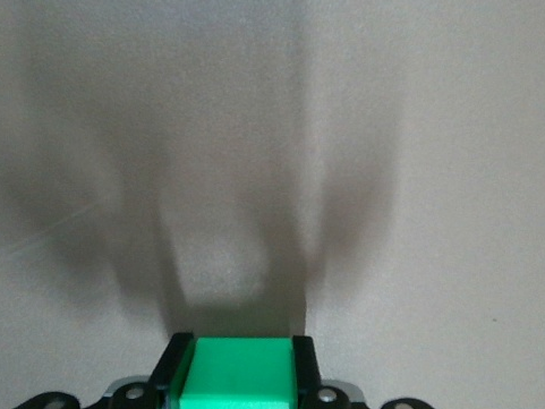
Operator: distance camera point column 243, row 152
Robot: It's 14.6 centimetres away.
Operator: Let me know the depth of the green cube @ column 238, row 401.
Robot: Around 12.8 centimetres.
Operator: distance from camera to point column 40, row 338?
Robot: About 16.1 centimetres.
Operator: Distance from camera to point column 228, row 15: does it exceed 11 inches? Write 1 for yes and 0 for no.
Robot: 0
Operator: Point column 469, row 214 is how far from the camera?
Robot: It's about 15.6 centimetres away.
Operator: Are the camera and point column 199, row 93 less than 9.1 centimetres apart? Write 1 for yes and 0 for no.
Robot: 0
